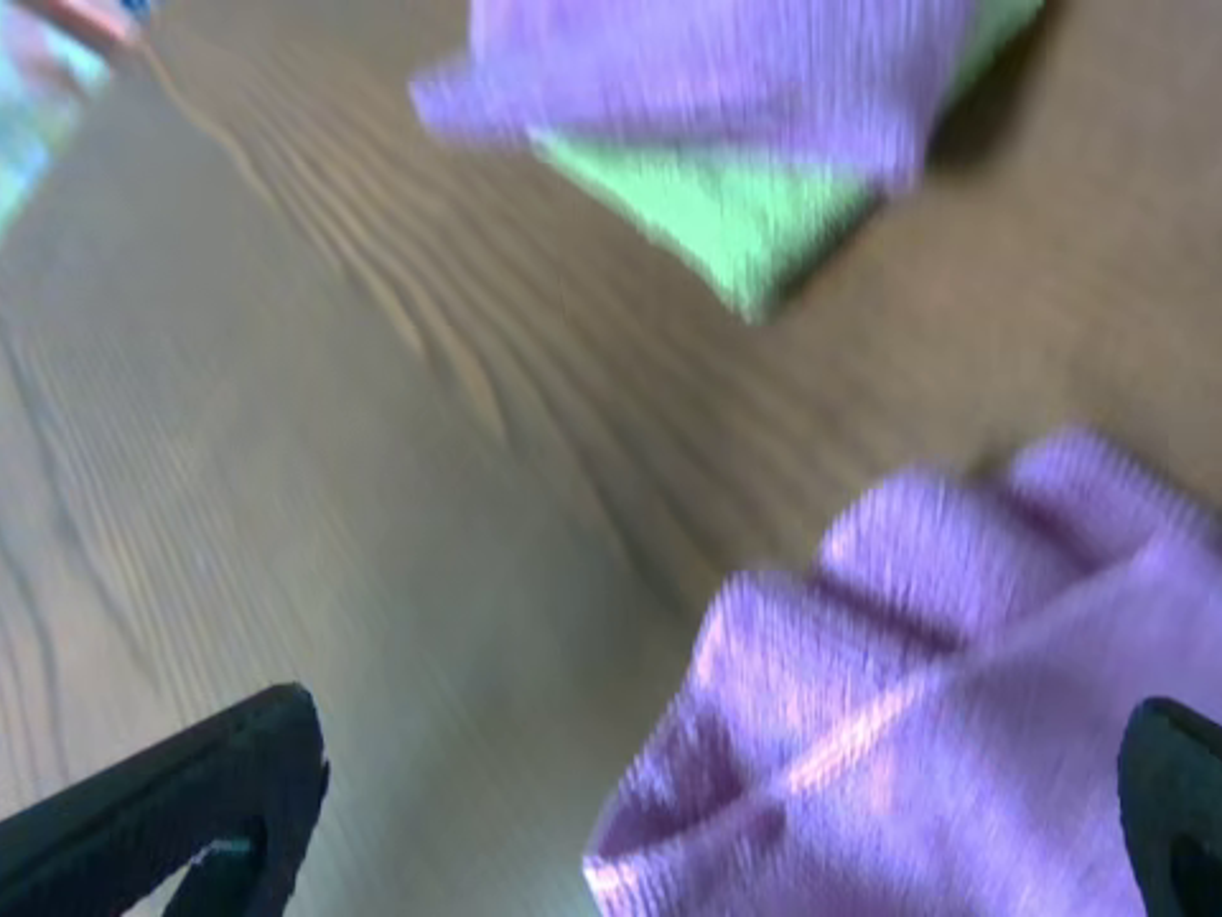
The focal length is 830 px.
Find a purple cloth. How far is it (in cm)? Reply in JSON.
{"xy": [803, 80], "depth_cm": 19.3}
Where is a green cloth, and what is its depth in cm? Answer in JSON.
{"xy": [752, 217], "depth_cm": 23.1}
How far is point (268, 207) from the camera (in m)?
0.401
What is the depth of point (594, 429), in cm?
26.5
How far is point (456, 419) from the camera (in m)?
0.298
